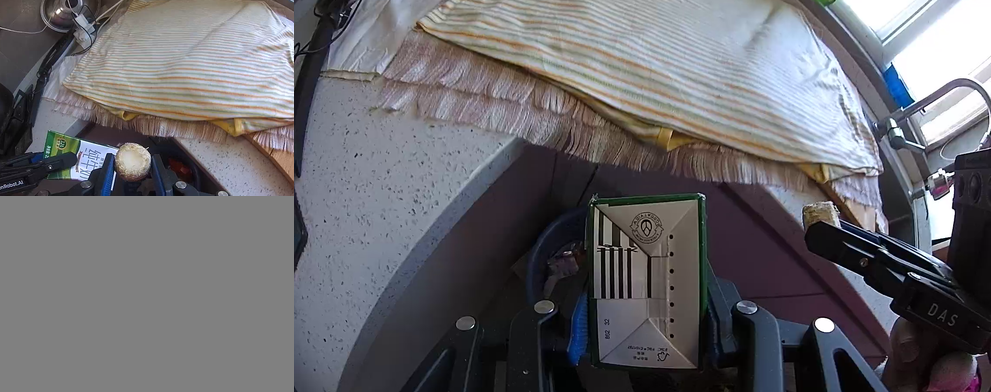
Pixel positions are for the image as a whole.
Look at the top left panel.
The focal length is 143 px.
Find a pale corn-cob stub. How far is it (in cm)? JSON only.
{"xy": [132, 162], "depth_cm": 10.7}
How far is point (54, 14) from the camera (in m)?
0.458
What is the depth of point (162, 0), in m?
0.375
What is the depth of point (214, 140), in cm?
15.1
